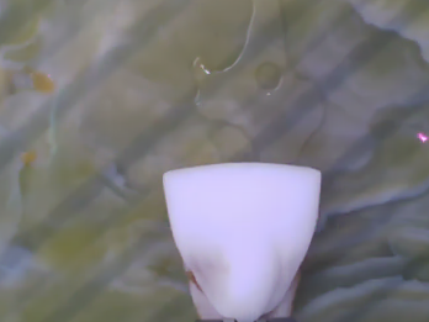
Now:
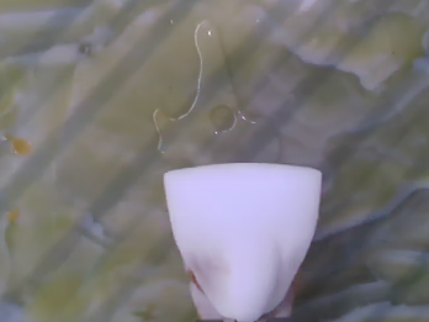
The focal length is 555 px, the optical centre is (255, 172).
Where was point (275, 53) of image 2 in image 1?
[336, 9]
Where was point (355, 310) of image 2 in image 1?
[369, 281]
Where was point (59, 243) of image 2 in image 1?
[78, 191]
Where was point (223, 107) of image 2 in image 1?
[271, 65]
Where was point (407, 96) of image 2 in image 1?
out of view
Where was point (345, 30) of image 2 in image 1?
out of view
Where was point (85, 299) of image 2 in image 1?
[101, 249]
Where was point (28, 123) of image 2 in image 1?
[52, 58]
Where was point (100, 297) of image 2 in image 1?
[117, 249]
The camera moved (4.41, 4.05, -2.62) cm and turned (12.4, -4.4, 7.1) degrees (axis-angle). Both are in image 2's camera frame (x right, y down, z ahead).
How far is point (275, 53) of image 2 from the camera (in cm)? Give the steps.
Same point in image 1: (336, 9)
Lens distortion: small
Corrected for the turn = (336, 9) rotated by (-12.4, 4.4, -7.1) degrees = (363, 121)
Parallax in x = 363 - 275 = 88 px
Pixels from centre = 363 - 255 = 108 px
Depth = (focal length * move right - pixels from centre * move ahead) / parallax = (555 * 4.41 - 108 * (-2.62)) / 88 = (2447.55 - (-282.96)) / 88 = 2730.51 / 88 = 31.0 cm
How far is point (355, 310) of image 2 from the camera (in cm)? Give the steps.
Same point in image 1: (369, 281)
Lens distortion: small
Corrected for the turn = (369, 281) rotated by (-12.4, 4.4, -7.1) degrees = (445, 397)
Parallax in x = 445 - 355 = 90 px
Pixels from centre = 445 - 255 = 190 px
Depth = (focal length * move right - pixels from centre * move ahead) / parallax = (555 * 4.41 - 190 * (-2.62)) / 90 = (2447.55 - (-497.8)) / 90 = 2945.35 / 90 = 32.7 cm
